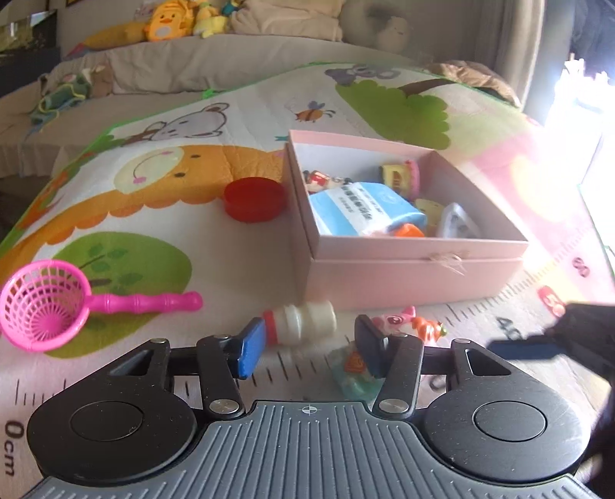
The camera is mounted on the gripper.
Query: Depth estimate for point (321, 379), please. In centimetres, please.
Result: 16.5 centimetres.
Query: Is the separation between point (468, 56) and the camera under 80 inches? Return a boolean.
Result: True
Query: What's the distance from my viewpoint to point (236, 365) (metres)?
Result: 0.092 metres.
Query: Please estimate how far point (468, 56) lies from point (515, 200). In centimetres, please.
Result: 93.4 centimetres.
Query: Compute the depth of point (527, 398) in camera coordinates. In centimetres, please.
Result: 5.2 centimetres.
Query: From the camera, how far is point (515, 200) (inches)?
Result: 13.0 inches.
